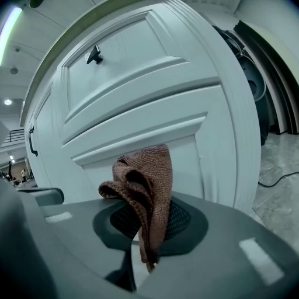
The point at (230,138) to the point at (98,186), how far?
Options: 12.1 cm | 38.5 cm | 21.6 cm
21.6 cm
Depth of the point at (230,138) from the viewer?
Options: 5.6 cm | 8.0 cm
8.0 cm
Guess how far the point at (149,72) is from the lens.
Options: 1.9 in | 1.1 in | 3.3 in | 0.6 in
3.3 in
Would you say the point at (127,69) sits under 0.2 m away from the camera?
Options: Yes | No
Yes
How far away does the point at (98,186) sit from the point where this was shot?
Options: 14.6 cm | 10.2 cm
14.6 cm
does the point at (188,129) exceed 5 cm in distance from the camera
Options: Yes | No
Yes
